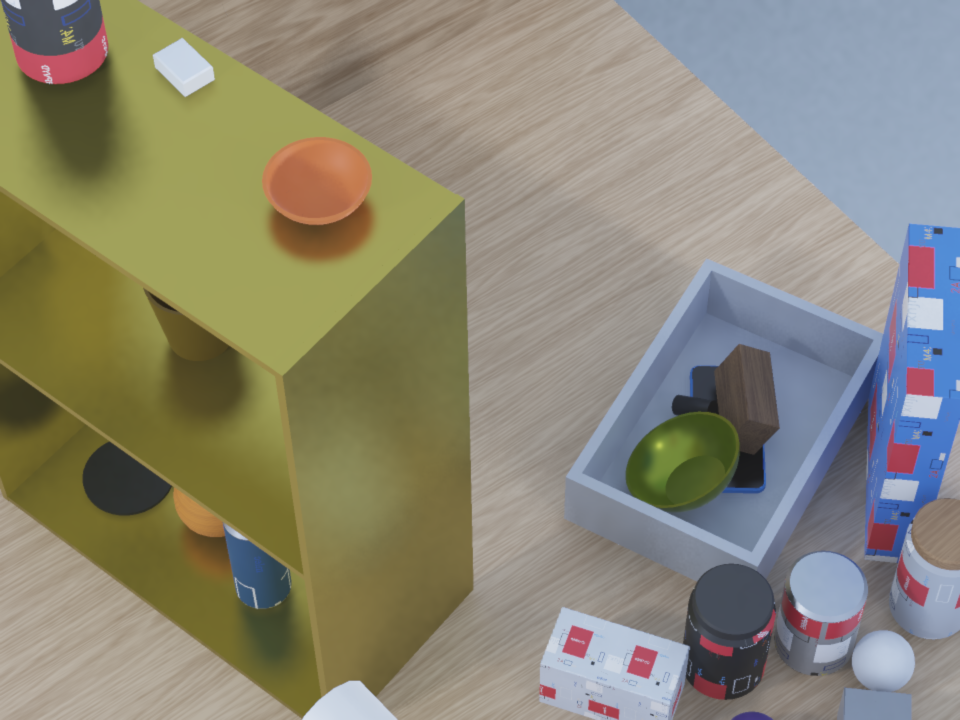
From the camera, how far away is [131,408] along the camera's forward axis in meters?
1.912

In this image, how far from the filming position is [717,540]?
2.086 m

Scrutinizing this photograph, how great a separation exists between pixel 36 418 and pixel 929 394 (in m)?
0.846

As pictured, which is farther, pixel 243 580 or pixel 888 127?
pixel 888 127

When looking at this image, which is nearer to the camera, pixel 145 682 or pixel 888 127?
pixel 145 682

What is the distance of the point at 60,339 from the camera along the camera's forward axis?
195.5 cm

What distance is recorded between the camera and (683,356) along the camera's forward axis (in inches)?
90.42

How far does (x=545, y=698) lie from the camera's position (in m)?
2.065

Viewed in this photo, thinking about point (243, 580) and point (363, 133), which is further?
point (363, 133)

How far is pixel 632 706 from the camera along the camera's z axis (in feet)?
6.618

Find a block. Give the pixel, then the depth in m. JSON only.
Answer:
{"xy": [183, 67], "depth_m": 1.729}

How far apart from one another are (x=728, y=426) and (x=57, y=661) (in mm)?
674

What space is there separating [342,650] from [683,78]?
2.879 ft

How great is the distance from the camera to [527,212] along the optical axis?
7.914 ft

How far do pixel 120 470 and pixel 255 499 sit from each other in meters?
0.392

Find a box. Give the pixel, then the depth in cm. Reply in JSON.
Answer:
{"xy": [611, 670], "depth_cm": 200.8}

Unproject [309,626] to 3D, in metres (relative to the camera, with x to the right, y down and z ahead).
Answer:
(-0.160, 0.250, 2.114)

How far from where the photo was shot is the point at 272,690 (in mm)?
2075

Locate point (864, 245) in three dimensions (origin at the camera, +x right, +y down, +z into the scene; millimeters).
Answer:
(406, -121, 2382)
